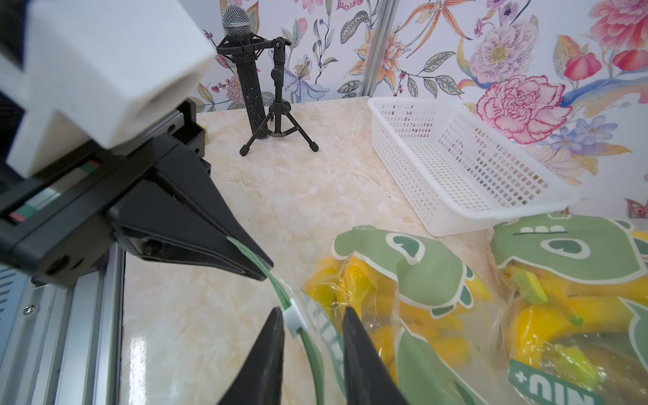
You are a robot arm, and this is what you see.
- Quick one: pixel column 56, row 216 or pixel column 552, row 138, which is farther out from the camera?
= pixel column 552, row 138
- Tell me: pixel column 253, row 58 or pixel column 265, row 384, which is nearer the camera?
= pixel column 265, row 384
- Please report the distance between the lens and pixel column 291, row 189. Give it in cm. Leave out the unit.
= 45.2
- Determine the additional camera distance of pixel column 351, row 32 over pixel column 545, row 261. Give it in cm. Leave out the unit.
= 39.4
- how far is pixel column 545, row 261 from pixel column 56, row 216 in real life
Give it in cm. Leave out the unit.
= 44.6
